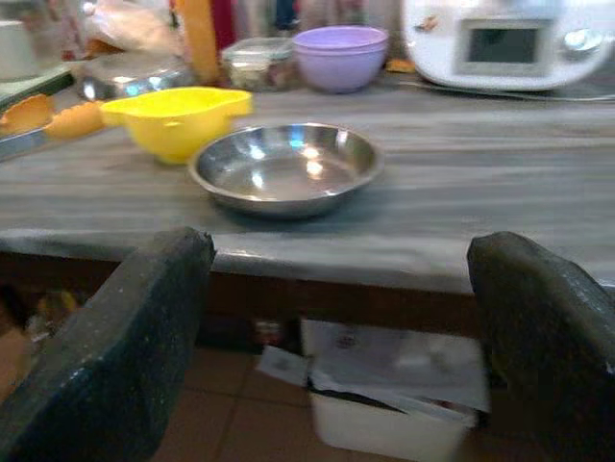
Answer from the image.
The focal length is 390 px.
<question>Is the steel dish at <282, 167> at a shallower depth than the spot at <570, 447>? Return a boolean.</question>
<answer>False</answer>
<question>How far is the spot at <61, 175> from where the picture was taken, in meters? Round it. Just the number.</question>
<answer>0.39</answer>
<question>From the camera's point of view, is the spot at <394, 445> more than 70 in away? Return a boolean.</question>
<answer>False</answer>
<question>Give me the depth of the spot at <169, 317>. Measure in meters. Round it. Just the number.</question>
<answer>0.07</answer>
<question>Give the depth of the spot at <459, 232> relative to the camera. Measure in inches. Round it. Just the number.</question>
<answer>12</answer>
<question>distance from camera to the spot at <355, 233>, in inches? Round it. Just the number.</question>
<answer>12</answer>
